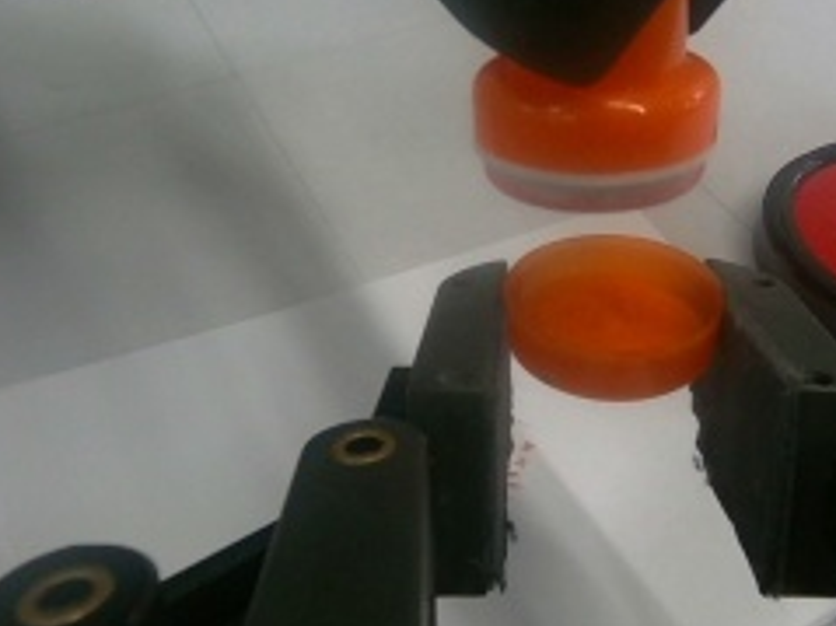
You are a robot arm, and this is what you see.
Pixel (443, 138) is 0.0 centimetres above the tabletop.
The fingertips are 4.3 centimetres off the tabletop.
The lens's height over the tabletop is 13.1 centimetres.
